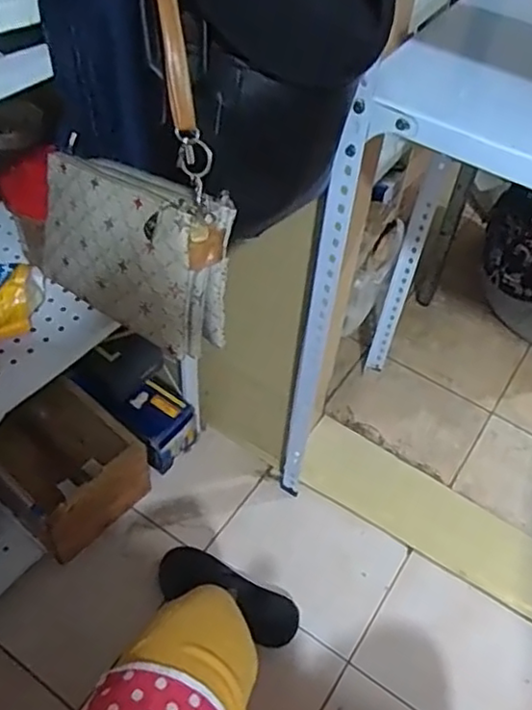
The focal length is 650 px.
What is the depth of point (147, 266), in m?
0.58
